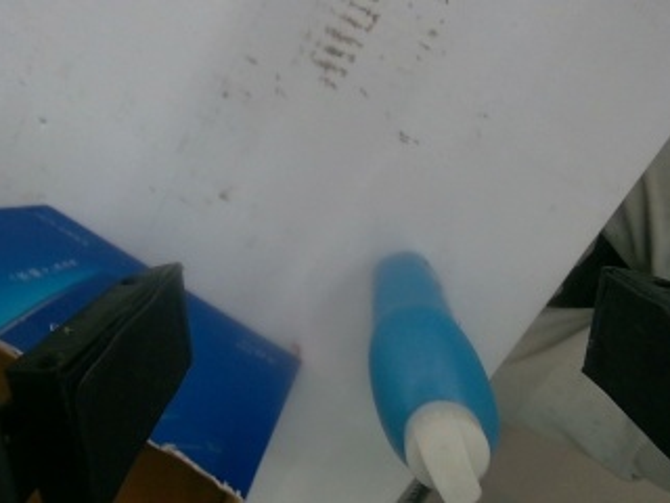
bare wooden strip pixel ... Bare wooden strip not visible
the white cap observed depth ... 175 mm
